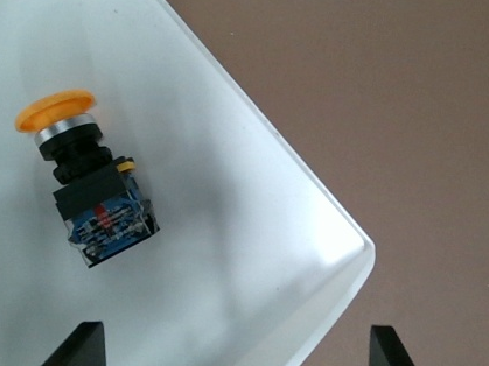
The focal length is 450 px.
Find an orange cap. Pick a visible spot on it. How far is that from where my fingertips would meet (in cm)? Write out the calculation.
Where the fingertips would meet: pixel (241, 336), depth ≈ 16.4 cm
Orange cap: pixel (64, 105), depth ≈ 21.3 cm
Forward = object depth − fingertip depth = 21.3 − 16.4 = 4.9 cm
Right of the fingertips ≈ -8.7 cm
Down from the fingertips ≈ -9.1 cm
Total distance = √(forward² + right² + down²) = √(4.9² + (-8.7)² + (-9.1)²) = 13.5 cm
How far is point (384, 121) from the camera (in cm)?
45.4
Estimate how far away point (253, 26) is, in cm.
45.6
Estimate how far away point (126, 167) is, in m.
0.218
